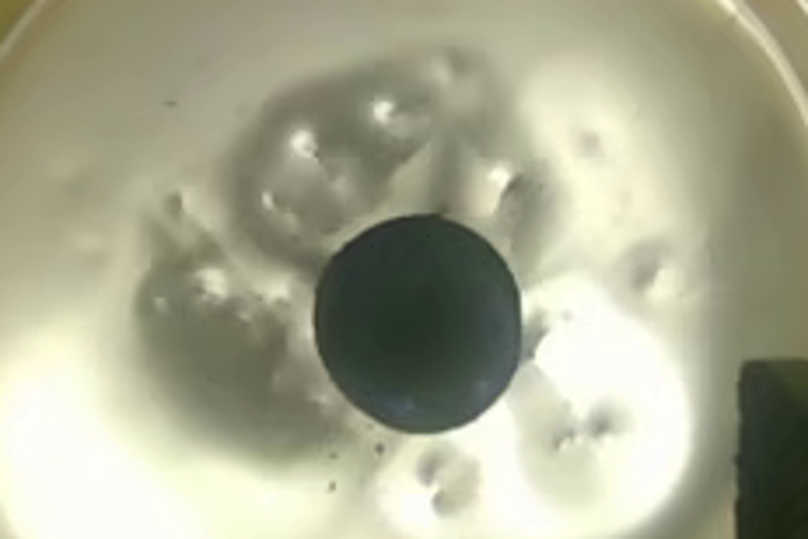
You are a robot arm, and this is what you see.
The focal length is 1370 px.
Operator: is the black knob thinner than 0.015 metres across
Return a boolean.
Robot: false
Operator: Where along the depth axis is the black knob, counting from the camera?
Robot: Roughly 0.163 metres.
